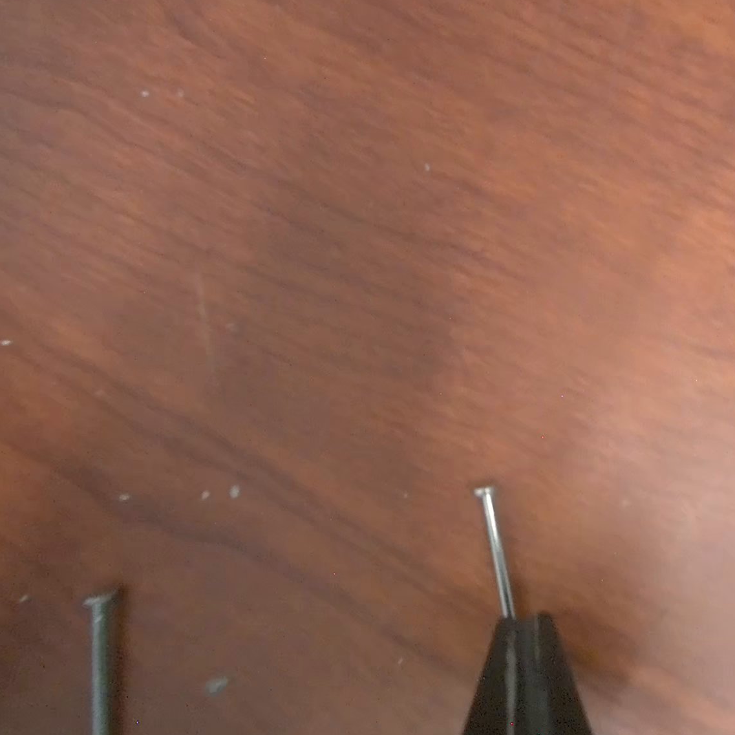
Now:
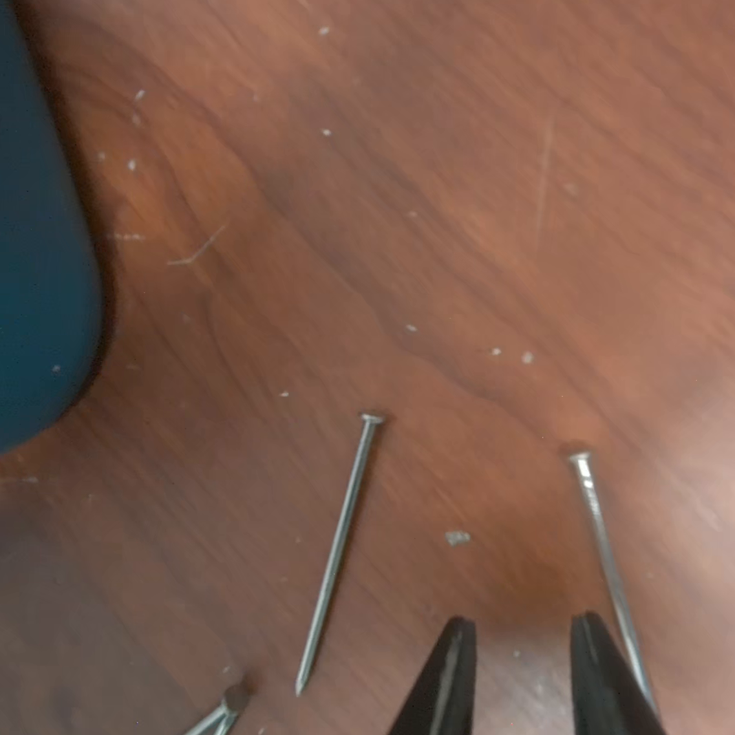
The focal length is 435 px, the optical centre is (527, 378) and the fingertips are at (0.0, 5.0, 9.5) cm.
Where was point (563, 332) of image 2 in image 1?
[259, 457]
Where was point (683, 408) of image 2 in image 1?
[383, 492]
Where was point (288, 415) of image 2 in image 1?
[31, 617]
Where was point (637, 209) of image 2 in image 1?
[292, 327]
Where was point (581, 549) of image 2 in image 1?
[333, 659]
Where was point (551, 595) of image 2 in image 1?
[315, 712]
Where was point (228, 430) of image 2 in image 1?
out of view
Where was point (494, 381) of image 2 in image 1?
[211, 523]
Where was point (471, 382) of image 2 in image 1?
[191, 531]
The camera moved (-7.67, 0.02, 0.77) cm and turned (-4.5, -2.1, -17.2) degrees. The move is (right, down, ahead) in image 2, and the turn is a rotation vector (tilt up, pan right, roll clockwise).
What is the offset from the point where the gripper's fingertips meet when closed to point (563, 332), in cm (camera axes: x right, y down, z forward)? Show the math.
Same point in image 1: (259, 457)
Lens distortion: small
Corrected for the turn = (259, 457) rotated by (4.5, 2.1, 17.2) degrees = (275, 343)
Disparity in x = 275 - 563 = -288 px
Pixels from centre = 275 - 527 = -252 px
Depth = (focal length * move right - pixels from centre * move ahead) / disparity = (435 * (-7.67) - (-252) * 0.77) / (-288) = (-3336.45 - (-194.04)) / (-288) = -3142.41 / (-288) = 10.9 cm
Right of the camera = (x - centre x) * depth / focal length = (563 - 527) * 10.9 / 435 = 0.9 cm
Down from the camera = (y - centre y) * depth / focal length = (332 - 378) * 10.9 / 435 = -1.2 cm
Offset = (right, down, depth) - fingertips = (0.9, -1.2, 10.9) - (0.0, 5.0, 9.5) = (0.9, -6.2, 1.4) cm
Between the fingers? no
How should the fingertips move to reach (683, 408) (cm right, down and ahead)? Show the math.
Same point in image 1: (383, 492)
Lens distortion: small
Corrected for the turn = (383, 492) rotated by (4.5, 2.1, 17.2) degrees = (381, 412)
Disparity in x = 381 - 683 = -302 px
Pixels from centre = 381 - 527 = -146 px
Depth = (focal length * move right - pixels from centre * move ahead) / disparity = (435 * (-7.67) - (-146) * 0.77) / (-302) = (-3336.45 - (-112.42)) / (-302) = -3224.03 / (-302) = 10.7 cm
Right of the camera = (x - centre x) * depth / focal length = (683 - 527) * 10.7 / 435 = 3.8 cm
Down from the camera = (y - centre y) * depth / focal length = (408 - 378) * 10.7 / 435 = 0.7 cm
Offset = (right, down, depth) - fingertips = (3.8, 0.7, 10.7) - (0.0, 5.0, 9.5) = (3.8, -4.3, 1.2) cm
Between the fingers? no
